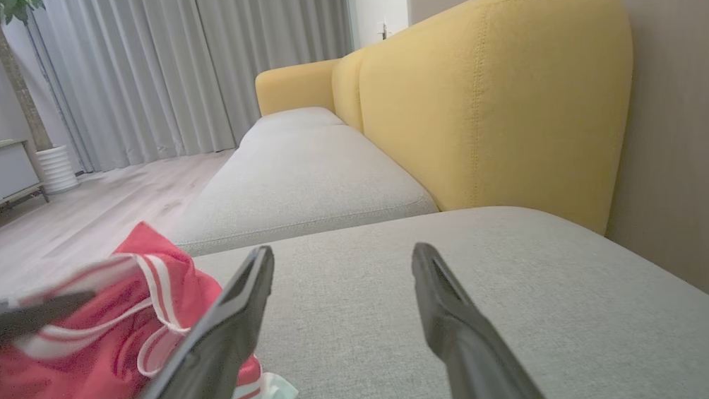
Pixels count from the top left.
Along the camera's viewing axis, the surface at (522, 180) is 636 mm out.
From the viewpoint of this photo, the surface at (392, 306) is 310 mm away.
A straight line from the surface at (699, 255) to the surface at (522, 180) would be 291 mm long.
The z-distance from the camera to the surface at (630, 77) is 603 mm.
